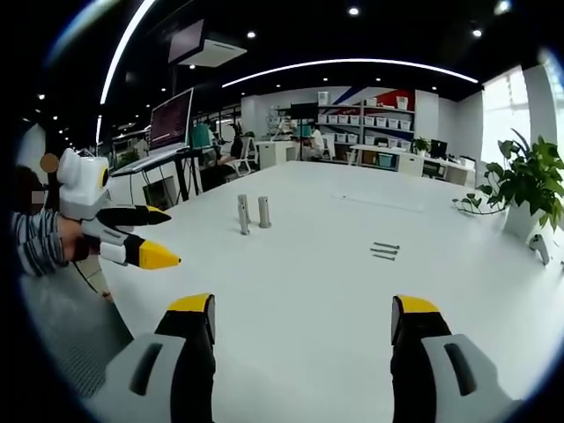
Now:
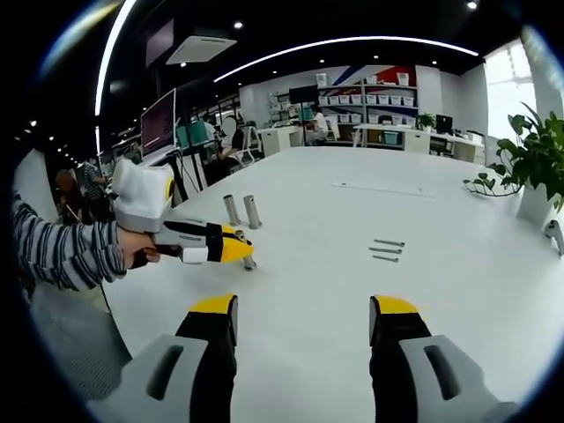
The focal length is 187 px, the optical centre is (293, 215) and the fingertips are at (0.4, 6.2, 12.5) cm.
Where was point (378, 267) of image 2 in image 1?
[378, 266]
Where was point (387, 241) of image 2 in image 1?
[385, 244]
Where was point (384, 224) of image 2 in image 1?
[382, 232]
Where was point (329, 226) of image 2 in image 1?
[332, 230]
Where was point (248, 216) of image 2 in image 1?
[260, 216]
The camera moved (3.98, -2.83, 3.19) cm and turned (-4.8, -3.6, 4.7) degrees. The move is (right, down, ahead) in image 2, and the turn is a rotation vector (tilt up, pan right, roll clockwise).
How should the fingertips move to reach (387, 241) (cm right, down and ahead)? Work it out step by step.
Same point in image 1: (385, 244)
Lens distortion: small
Without the rotation = (385, 244) rotated by (4.8, 3.6, -4.7) degrees = (401, 221)
Parallax in y = 221 - 241 = -20 px
Pixels from centre = 221 - 215 = 6 px
Depth = (focal length · move down - pixels from centre · move ahead) / parallax = (187 · (-2.83) - 6 · 3.19) / (-20) = (-529.21 - 19.14) / (-20) = -548.35 / (-20) = 27.4 cm
Right of the camera ≈ 15.2 cm
Down from the camera ≈ 4.2 cm
Offset = (right, down, depth) - fingertips = (15.2, 4.2, 27.4) - (0.4, 6.2, 12.5) = (14.8, -2.0, 14.9) cm
Is that point where the fingertips would close? no
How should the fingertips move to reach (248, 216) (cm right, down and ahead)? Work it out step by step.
Same point in image 1: (260, 216)
Lens distortion: small
Without the rotation = (260, 216) rotated by (4.8, 3.6, -4.7) degrees = (271, 203)
Parallax in x = 271 - 248 = 23 px
Pixels from centre = 271 - 293 = -22 px
Depth = (focal length · move right - pixels from centre · move ahead) / parallax = (187 · 3.98 - (-22) · 3.19) / 23 = (744.26 - (-70.18)) / 23 = 814.44 / 23 = 35.4 cm
Right of the camera = (x - centre x) · depth / focal length = (248 - 293) · 35.4 / 187 = -8.5 cm
Down from the camera = (y - centre y) · depth / focal length = (216 - 215) · 35.4 / 187 = 0.2 cm
Offset = (right, down, depth) - fingertips = (-8.5, 0.2, 35.4) - (0.4, 6.2, 12.5) = (-8.9, -6.0, 22.9) cm
Is that point where the fingertips would close? no
